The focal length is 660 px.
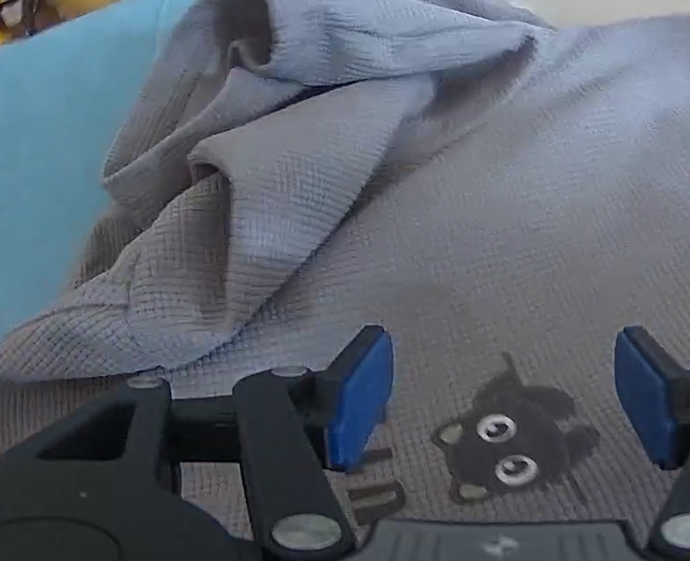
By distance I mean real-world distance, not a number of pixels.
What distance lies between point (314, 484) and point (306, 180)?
138 mm

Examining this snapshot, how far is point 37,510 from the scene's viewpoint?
0.228 feet

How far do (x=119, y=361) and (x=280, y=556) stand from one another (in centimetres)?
13.6

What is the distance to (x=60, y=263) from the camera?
0.284m

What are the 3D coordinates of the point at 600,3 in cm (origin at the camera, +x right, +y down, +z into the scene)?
(15.2, -17.1, 35.8)

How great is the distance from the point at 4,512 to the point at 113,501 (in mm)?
15

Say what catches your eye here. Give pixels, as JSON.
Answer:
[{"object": "grey waffle-knit garment", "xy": [576, 189]}]

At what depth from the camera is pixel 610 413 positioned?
0.519 ft

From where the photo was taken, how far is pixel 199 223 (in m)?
0.202

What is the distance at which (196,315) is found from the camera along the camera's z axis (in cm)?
19.5

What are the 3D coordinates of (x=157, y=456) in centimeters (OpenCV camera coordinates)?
(-2.5, 2.3, 8.3)

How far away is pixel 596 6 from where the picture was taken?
13.94 inches

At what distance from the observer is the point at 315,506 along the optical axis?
0.237 ft

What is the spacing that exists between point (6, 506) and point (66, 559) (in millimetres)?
14

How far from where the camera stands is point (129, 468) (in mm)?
78
